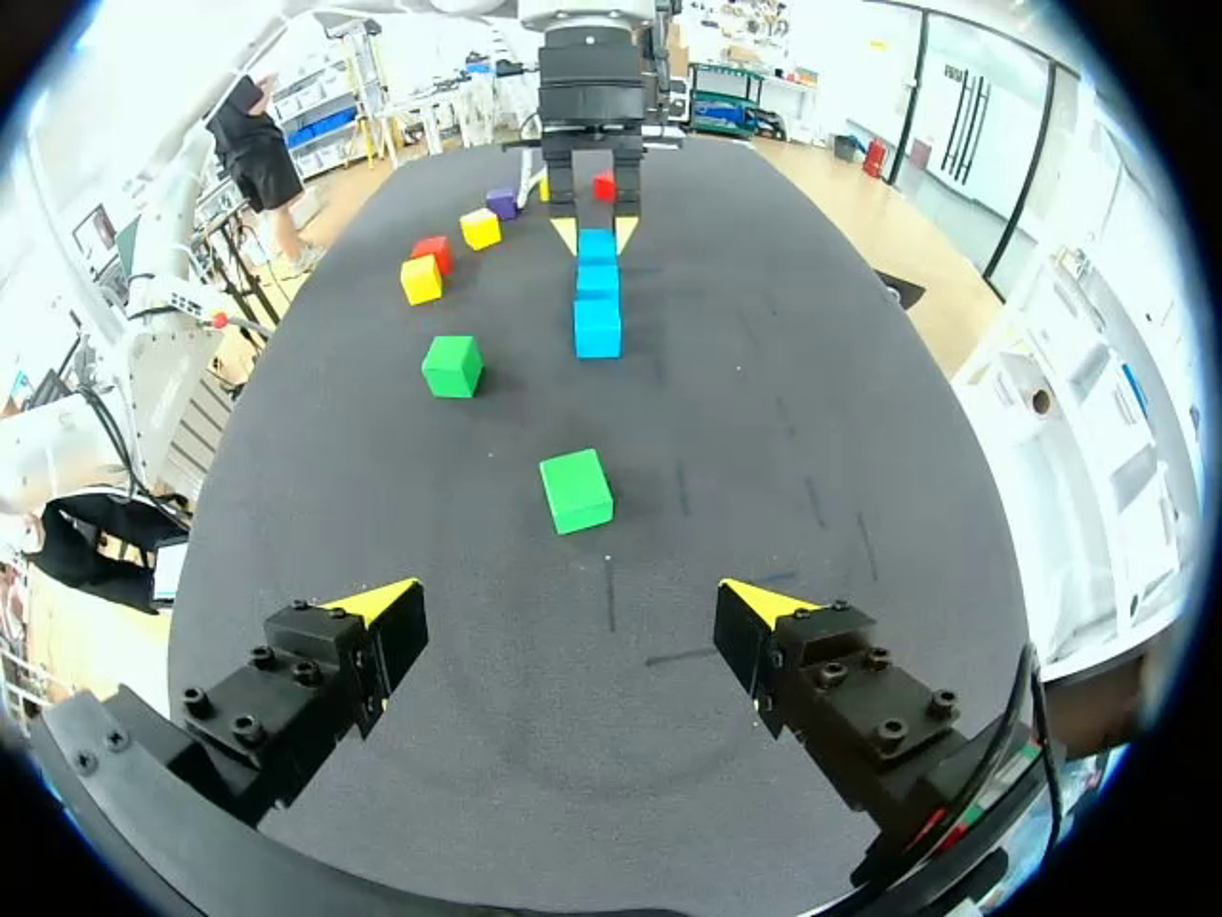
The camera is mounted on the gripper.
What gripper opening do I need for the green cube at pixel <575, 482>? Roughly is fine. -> 3 cm.
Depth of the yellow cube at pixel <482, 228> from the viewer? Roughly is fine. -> 35 cm.
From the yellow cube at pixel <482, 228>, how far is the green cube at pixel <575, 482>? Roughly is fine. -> 30 cm.
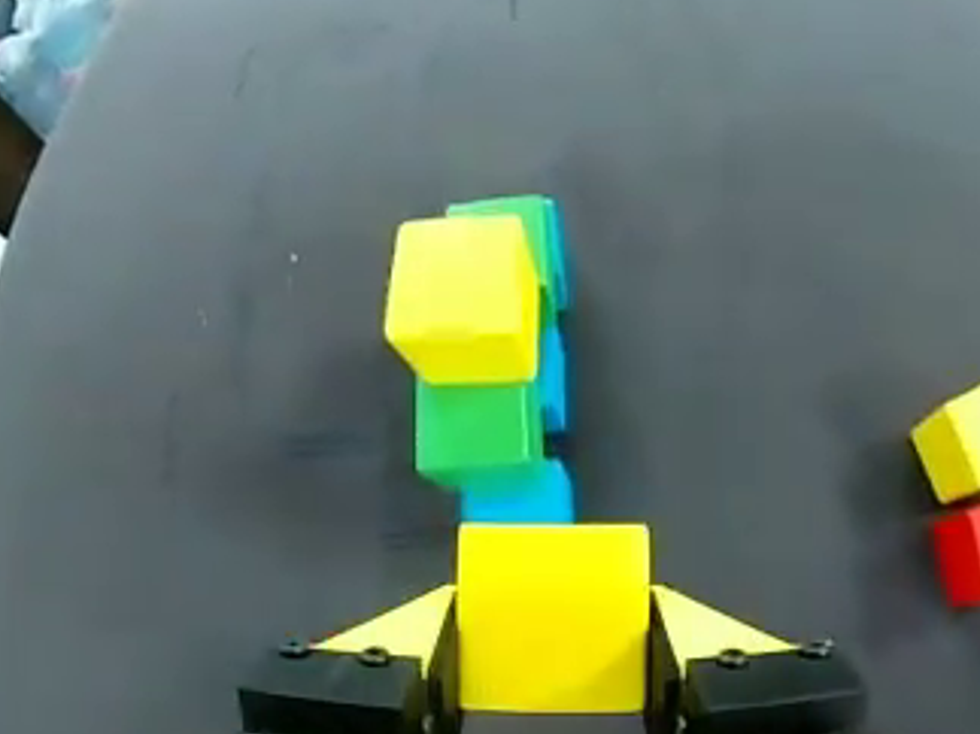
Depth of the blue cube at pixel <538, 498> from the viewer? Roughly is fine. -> 18 cm.
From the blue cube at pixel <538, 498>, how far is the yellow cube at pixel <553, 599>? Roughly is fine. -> 8 cm.
